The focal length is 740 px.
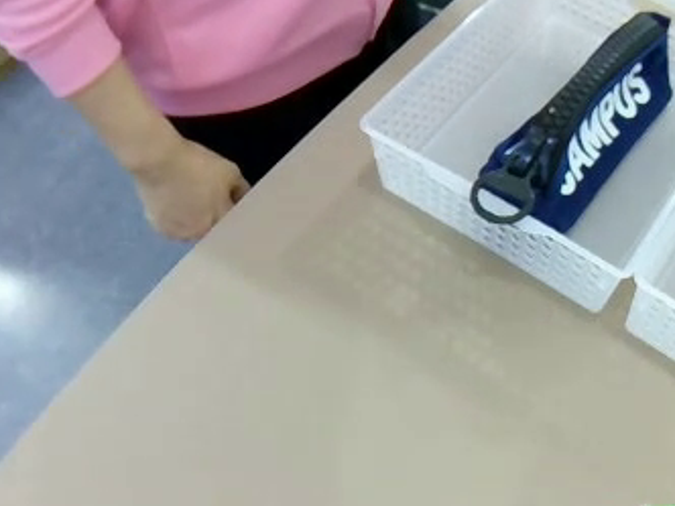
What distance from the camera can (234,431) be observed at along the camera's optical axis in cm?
48.1

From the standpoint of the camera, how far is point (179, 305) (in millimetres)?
537

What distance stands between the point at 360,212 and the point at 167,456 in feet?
0.757

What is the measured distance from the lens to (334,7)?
27.75 inches

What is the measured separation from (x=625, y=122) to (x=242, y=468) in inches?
15.58

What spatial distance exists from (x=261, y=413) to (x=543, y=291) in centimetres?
21.7

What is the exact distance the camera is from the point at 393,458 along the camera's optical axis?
0.462 metres

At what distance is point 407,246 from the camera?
0.545 metres

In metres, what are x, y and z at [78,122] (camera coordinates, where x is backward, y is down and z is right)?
(-1.942, -0.369, -0.713)

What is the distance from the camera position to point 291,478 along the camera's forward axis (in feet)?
1.512

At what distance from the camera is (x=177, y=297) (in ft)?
1.773

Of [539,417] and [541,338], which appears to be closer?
[539,417]

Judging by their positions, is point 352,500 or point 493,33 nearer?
point 352,500

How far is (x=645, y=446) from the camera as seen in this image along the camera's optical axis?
447mm

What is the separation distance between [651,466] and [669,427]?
3.1 centimetres

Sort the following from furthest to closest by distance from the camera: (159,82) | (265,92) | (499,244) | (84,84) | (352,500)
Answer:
(265,92) > (159,82) > (84,84) > (499,244) > (352,500)

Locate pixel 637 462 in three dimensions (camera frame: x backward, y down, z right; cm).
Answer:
(-44.2, 13.4, 19.6)

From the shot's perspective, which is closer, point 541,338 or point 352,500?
point 352,500

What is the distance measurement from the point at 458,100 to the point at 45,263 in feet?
4.491

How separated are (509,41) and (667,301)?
0.296m

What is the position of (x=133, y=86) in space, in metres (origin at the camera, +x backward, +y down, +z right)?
(-0.586, -0.139, -0.168)

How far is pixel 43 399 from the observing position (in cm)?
150.0

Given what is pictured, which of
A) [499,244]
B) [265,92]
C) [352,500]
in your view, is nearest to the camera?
[352,500]
